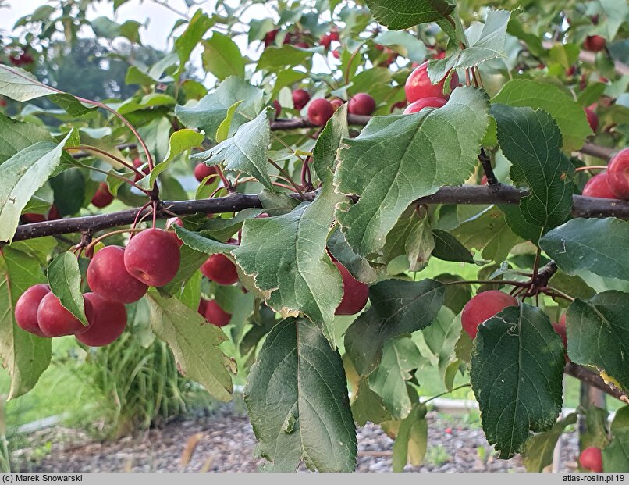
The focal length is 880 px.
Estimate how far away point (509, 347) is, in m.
0.35
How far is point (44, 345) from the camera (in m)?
0.47
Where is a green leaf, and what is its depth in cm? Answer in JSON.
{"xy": [403, 167], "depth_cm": 30.1}
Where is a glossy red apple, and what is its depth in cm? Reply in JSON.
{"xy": [113, 276], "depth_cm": 38.6}
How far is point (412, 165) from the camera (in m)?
0.30
